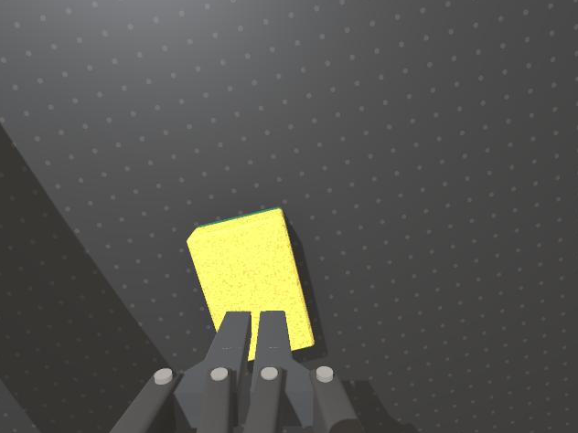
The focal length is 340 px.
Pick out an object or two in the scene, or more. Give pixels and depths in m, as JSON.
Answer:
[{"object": "sponge", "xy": [251, 272], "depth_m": 0.238}]

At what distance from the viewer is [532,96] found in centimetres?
24.9

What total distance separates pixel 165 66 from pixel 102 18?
4.8cm

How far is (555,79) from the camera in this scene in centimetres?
24.7

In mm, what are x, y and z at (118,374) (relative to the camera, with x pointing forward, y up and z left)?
(291, -136, 146)

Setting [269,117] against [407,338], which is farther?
[407,338]

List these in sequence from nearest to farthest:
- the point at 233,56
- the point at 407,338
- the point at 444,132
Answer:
the point at 233,56 → the point at 444,132 → the point at 407,338

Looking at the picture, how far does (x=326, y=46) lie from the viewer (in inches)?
9.18

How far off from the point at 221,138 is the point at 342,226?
0.370 ft

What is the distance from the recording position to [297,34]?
0.230 m

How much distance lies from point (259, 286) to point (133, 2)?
0.678 feet

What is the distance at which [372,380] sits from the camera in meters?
0.305

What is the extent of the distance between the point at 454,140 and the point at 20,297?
357 mm

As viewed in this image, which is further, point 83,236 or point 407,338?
point 407,338

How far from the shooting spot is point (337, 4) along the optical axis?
0.745 feet

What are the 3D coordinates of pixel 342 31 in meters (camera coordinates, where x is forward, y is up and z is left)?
(0.231, 0.126, -0.036)

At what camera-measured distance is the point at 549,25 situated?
237 millimetres

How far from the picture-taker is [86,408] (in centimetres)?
29.8
